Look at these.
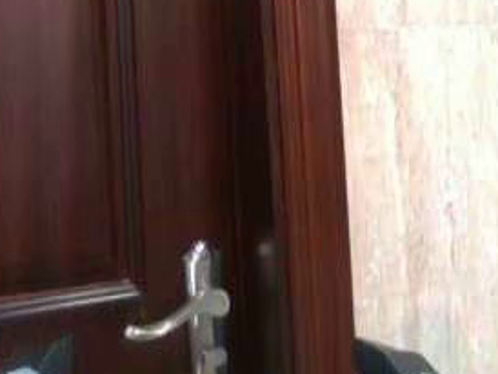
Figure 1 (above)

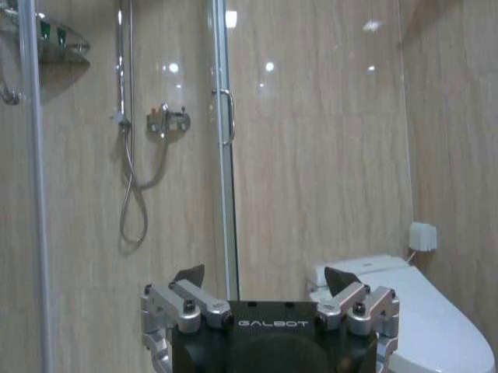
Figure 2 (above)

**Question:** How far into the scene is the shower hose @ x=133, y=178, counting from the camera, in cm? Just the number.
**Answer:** 122.1

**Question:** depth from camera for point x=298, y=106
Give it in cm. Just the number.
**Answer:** 142.2

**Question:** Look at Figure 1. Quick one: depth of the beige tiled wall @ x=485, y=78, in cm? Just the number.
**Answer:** 73.3

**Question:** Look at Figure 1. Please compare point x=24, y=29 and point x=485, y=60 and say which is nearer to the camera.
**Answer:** point x=24, y=29

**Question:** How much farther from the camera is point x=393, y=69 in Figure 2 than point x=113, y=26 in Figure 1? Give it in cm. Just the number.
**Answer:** 89.7

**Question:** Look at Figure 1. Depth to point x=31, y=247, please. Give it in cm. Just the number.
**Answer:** 61.6

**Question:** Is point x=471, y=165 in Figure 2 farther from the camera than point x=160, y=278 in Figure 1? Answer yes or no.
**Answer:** Yes.

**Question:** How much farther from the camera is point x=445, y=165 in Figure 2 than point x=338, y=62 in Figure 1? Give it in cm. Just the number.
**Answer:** 67.7

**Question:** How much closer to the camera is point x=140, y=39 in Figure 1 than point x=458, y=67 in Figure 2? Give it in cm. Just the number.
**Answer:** 56.0

